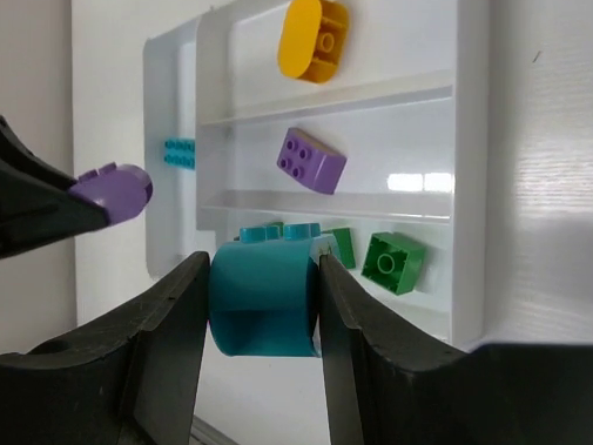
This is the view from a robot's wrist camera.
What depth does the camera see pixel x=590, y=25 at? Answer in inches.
9.4 inches
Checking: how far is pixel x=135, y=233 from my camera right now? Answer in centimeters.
62.7 centimeters
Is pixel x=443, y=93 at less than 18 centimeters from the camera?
no
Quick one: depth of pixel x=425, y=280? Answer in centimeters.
31.3 centimeters
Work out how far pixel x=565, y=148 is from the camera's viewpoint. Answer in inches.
9.9 inches
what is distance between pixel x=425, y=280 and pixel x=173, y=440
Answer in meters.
0.244 meters
